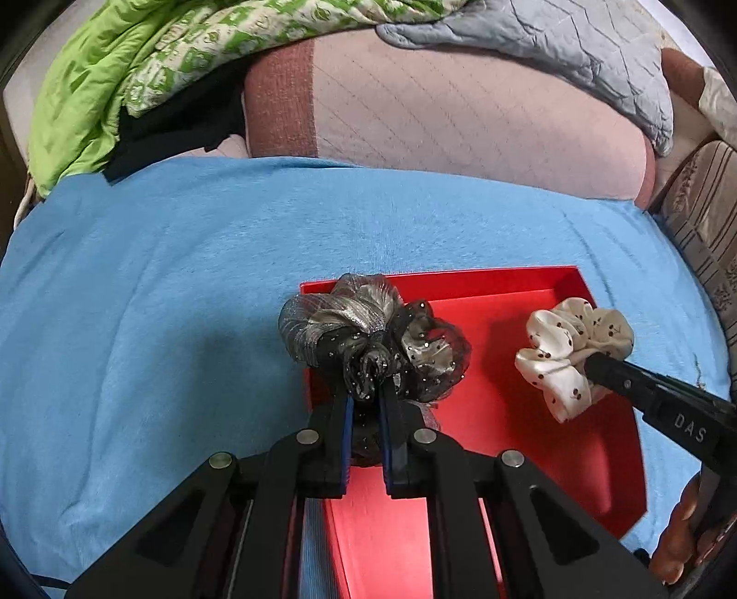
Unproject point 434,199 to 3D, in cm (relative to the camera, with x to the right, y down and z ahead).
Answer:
(7.5, -12.1, 29.4)

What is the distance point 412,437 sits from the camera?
7.7 centimetres

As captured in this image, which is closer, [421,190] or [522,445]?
[522,445]

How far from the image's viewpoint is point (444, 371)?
0.127 m

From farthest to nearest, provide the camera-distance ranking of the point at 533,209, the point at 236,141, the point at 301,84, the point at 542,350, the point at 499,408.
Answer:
the point at 236,141
the point at 533,209
the point at 301,84
the point at 499,408
the point at 542,350

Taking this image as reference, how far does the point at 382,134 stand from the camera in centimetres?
30.3

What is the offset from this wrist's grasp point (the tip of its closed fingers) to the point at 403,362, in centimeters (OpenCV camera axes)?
(1.7, -1.0, -0.4)

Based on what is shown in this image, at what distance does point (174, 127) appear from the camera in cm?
27.9

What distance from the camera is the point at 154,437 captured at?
138 mm

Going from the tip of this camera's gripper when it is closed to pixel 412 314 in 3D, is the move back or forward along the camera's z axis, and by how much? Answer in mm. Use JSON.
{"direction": "forward", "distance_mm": 19}

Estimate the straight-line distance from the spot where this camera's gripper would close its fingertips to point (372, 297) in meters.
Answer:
0.048

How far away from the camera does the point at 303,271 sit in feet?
0.721

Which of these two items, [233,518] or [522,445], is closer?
[233,518]

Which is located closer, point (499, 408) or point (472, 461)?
point (472, 461)

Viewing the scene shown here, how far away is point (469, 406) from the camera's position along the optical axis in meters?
0.172

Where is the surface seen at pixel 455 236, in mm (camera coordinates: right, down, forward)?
(85, -69, 259)

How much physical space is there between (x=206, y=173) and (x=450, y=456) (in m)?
0.359

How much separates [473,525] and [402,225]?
0.252 metres

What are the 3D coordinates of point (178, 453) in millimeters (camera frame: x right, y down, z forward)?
(-122, 94, 137)

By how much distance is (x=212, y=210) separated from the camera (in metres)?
0.249

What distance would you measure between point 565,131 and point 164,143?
1.935 ft

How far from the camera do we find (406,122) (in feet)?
0.955

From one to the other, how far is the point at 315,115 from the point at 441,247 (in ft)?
0.716

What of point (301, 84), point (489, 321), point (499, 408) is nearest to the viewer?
point (499, 408)

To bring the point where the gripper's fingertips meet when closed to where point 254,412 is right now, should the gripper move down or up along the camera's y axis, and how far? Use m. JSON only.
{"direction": "down", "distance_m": 0.030}

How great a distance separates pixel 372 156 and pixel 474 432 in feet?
1.067

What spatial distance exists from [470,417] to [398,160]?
312 mm
